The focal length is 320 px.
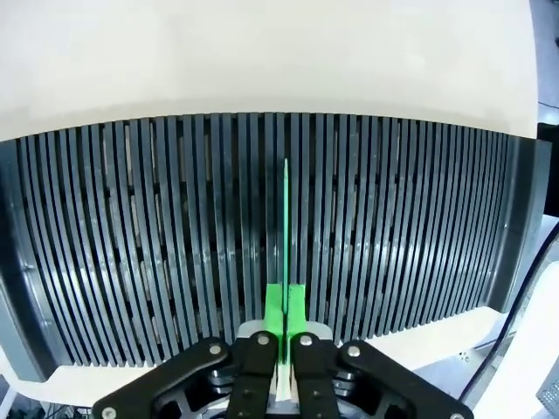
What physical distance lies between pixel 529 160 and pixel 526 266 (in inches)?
4.28

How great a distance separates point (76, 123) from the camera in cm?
16.9

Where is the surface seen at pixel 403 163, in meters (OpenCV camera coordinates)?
(0.087, -0.038, 0.206)

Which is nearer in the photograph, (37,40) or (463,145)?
(37,40)

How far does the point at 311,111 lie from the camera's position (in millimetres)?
205

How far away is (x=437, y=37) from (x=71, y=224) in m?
0.307

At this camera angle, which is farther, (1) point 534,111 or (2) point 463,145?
(1) point 534,111

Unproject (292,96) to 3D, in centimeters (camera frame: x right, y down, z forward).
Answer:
(0.8, -8.1, 19.9)

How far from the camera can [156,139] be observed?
0.556ft

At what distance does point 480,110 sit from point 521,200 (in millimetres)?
93

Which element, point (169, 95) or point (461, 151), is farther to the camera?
point (461, 151)

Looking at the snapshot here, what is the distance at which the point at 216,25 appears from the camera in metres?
0.173

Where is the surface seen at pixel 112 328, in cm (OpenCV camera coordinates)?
(-12.3, 8.1, 19.5)

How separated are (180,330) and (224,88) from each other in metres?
0.169

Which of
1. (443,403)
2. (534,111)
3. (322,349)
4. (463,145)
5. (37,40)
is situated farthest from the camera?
(534,111)

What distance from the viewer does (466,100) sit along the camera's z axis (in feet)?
0.751

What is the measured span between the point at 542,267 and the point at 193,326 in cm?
50.8

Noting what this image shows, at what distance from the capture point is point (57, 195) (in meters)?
0.160

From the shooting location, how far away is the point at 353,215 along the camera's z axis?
0.213 m

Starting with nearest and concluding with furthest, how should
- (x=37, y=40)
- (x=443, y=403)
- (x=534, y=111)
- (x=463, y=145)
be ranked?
(x=443, y=403) < (x=37, y=40) < (x=463, y=145) < (x=534, y=111)

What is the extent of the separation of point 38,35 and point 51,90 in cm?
4.6

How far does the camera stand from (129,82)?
0.171m

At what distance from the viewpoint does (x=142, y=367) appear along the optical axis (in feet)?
0.733
